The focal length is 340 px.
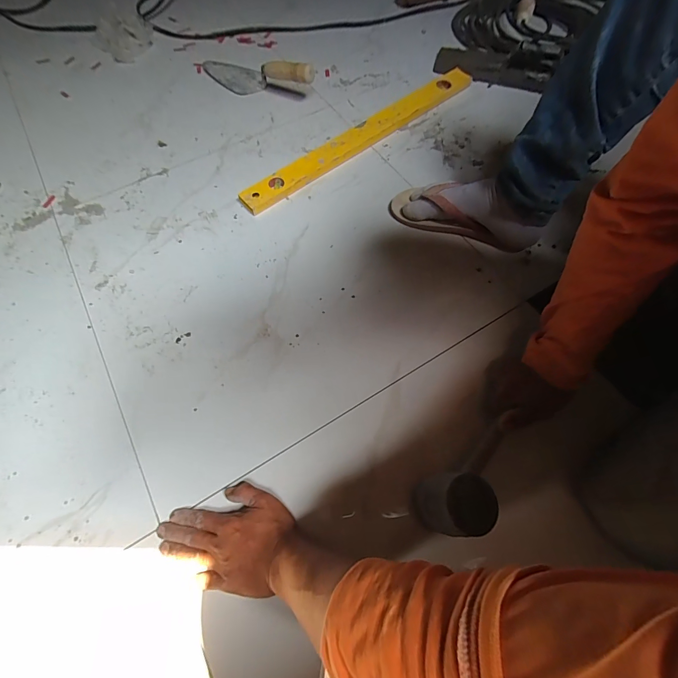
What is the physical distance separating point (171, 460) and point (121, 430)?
0.084m

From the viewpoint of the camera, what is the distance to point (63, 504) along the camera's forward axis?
42.9 cm

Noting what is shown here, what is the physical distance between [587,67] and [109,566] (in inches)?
31.55

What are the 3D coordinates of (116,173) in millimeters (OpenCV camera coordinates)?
(-457, -338, 706)

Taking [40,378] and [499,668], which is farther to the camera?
[40,378]

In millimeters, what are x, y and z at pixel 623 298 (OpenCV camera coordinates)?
(286, -40, 346)

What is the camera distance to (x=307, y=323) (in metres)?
0.533

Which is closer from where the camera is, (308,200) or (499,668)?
(499,668)

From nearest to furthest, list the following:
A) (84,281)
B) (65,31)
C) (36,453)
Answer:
(36,453)
(84,281)
(65,31)

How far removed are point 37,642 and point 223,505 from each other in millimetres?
228

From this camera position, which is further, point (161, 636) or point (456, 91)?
point (456, 91)

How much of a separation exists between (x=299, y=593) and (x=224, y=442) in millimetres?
220

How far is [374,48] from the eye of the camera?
0.882 m

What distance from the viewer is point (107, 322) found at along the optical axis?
0.542 metres

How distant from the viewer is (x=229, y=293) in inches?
22.23

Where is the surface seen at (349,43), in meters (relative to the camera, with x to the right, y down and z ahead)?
(0.031, -0.850, 0.989)

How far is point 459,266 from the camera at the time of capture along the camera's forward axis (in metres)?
0.574

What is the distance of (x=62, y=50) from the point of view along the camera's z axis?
93.7 centimetres

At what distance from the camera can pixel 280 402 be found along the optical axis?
0.477 meters

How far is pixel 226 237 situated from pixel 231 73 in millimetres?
541

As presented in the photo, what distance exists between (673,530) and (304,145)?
2.641ft

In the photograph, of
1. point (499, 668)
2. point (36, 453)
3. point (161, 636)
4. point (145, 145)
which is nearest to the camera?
point (499, 668)

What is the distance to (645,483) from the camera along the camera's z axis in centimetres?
34.4
